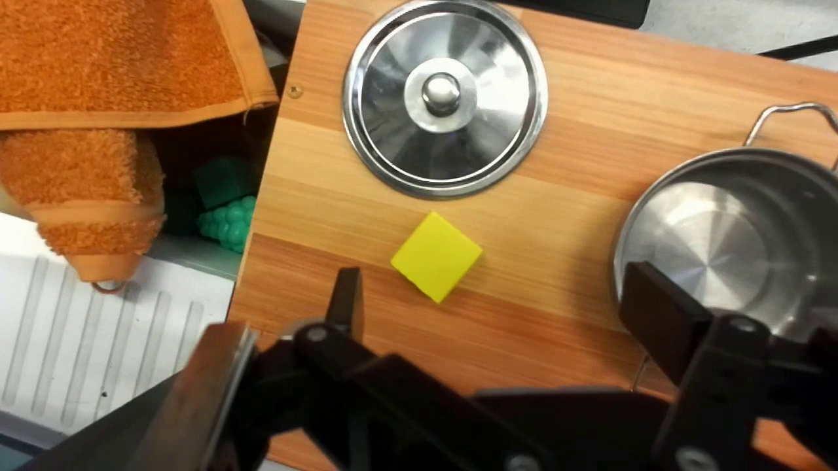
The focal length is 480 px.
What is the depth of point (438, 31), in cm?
25.2
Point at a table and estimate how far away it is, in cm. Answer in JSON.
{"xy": [556, 216], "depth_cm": 25.4}
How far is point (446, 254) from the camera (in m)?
0.236
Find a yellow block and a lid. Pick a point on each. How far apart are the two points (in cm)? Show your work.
Yellow block: at (436, 256), depth ≈ 23.6 cm
Lid: at (446, 101), depth ≈ 25.0 cm
Gap in the image plane ≈ 8.1 cm
Depth gap = 25.0 - 23.6 = 1.4 cm
Total distance = √(gap in the image plane² + depth gap²) = √(8.1² + 1.4²) = 8.2 cm
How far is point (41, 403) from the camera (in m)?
0.266
